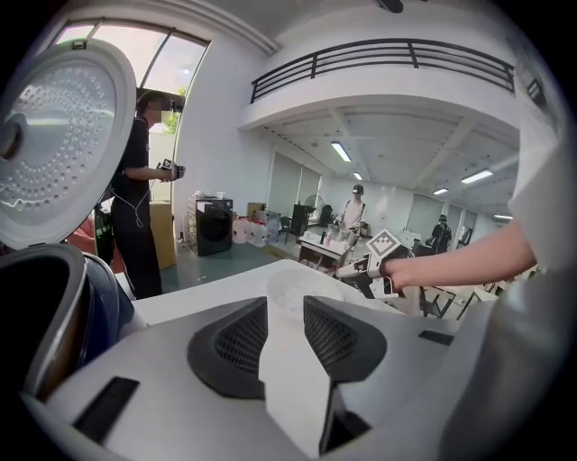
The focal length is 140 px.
1. depth of pixel [341, 180]
I need it in metres. Leave out the unit.
4.88
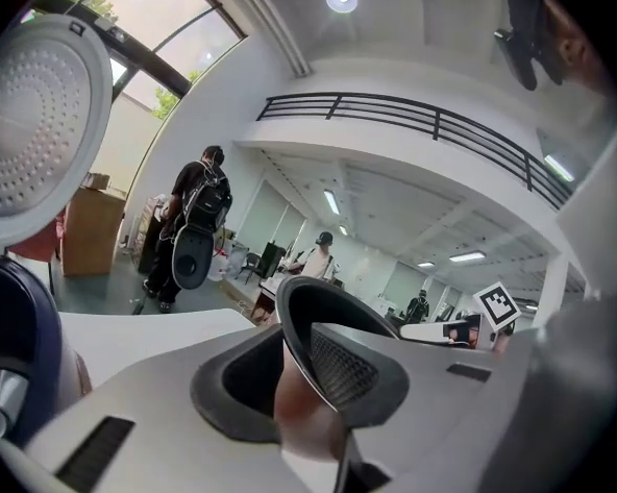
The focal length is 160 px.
2. depth of pixel [237, 274]
I need it in metres. Leave out the unit.
3.39
